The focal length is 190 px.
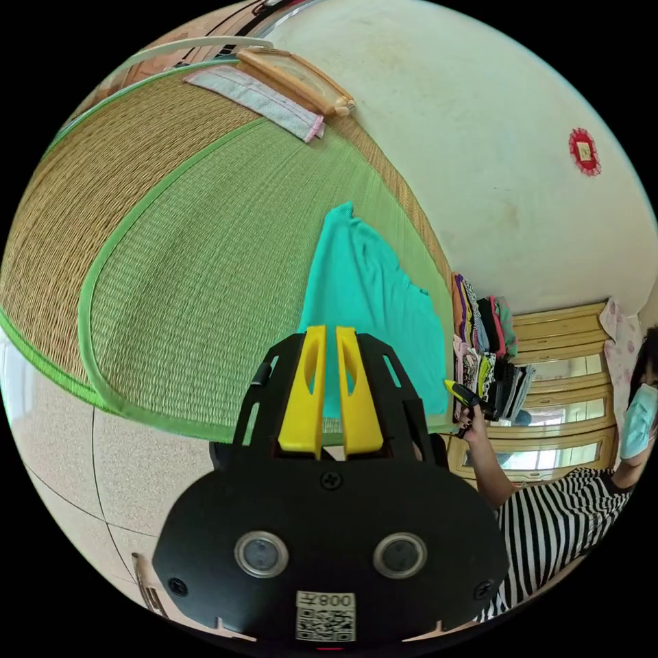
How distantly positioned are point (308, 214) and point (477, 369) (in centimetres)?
111.0

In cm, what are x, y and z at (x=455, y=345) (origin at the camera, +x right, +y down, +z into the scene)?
(71.2, 5.7, 97.8)

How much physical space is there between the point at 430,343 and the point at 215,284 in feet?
2.162

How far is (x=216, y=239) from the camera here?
181 mm

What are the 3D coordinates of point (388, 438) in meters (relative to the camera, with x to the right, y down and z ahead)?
(0.021, 0.038, 0.063)

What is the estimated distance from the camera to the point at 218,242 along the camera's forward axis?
18.3 cm

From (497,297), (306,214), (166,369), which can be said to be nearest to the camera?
(166,369)

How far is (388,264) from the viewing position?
1.467 feet

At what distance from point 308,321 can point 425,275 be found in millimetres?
652

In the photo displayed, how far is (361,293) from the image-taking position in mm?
340

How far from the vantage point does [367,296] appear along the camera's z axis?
0.360m

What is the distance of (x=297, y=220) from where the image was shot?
27.5 centimetres

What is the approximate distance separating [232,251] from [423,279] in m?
0.675

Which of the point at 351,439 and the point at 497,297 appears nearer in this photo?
the point at 351,439

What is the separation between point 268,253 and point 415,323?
45.2 cm

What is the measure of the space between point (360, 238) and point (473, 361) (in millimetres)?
990

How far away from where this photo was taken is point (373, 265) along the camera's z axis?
39.4 cm

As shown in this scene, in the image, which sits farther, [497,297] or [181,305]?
[497,297]

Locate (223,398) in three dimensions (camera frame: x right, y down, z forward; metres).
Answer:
(-0.110, 0.065, 0.173)

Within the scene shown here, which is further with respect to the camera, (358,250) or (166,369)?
(358,250)

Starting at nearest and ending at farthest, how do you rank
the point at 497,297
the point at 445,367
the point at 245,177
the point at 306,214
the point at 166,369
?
1. the point at 166,369
2. the point at 245,177
3. the point at 306,214
4. the point at 445,367
5. the point at 497,297

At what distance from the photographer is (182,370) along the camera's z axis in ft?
0.485

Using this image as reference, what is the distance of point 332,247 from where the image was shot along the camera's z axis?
314 mm
